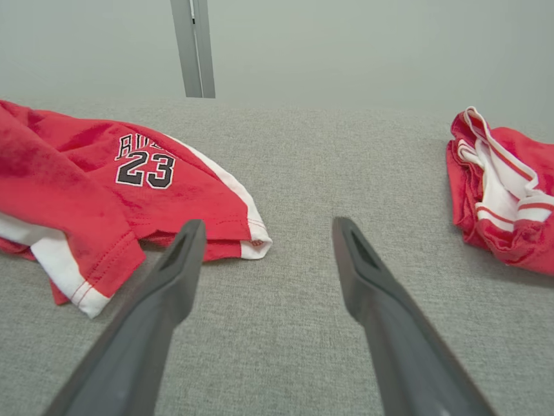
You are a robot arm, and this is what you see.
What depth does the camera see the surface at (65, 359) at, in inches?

around 6.3 in

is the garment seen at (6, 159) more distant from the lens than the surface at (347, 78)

no

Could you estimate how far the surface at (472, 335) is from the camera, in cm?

around 18.0 cm

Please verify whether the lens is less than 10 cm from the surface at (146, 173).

no

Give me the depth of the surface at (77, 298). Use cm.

around 16.5 cm

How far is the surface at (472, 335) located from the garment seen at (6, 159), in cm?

around 28.6 cm

